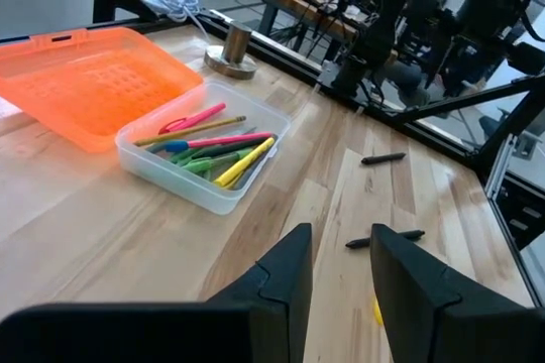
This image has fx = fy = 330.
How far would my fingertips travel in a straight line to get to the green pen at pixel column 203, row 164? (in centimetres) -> 27.6
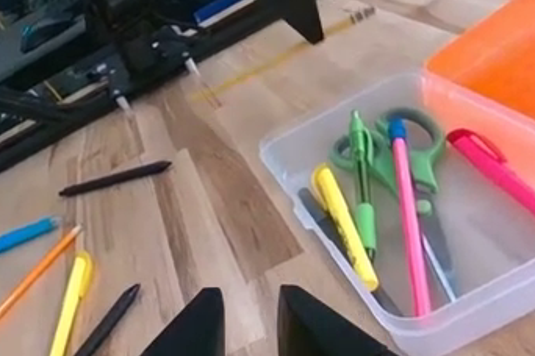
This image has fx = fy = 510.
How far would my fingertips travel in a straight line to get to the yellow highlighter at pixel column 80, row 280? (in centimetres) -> 32.4
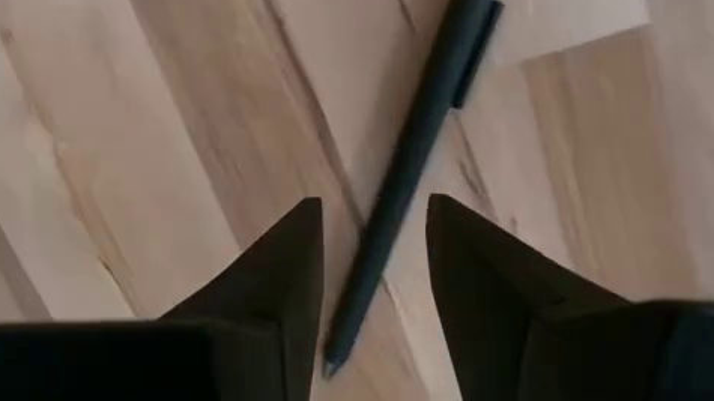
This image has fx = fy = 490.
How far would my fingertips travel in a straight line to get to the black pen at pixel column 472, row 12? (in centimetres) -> 5.9
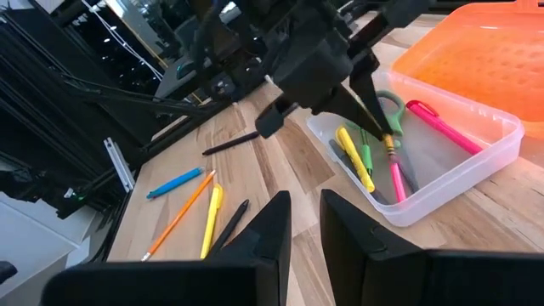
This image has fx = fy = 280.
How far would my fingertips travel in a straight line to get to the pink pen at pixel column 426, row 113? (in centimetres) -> 26.0
